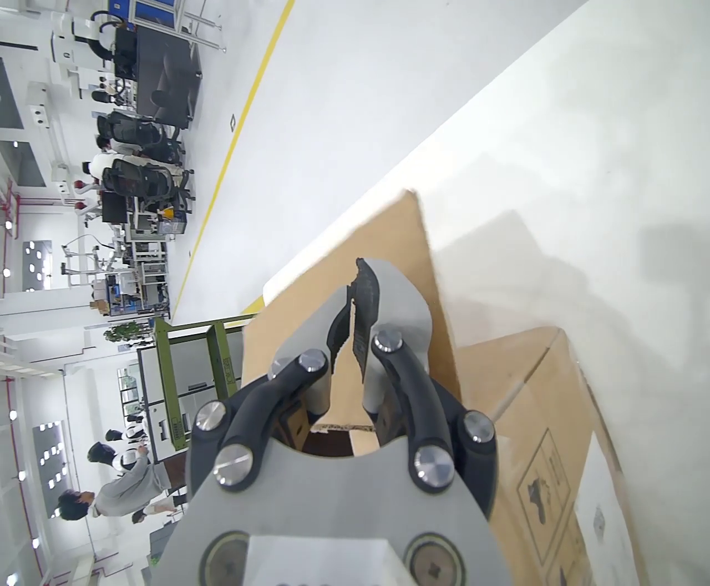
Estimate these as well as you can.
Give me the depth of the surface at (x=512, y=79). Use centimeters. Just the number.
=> 18.5
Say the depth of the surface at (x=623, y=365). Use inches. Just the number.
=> 6.5
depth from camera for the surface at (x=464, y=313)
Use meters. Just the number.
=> 0.252
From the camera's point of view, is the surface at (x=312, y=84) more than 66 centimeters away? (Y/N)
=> Y
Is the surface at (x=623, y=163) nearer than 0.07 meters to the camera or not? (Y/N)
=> N
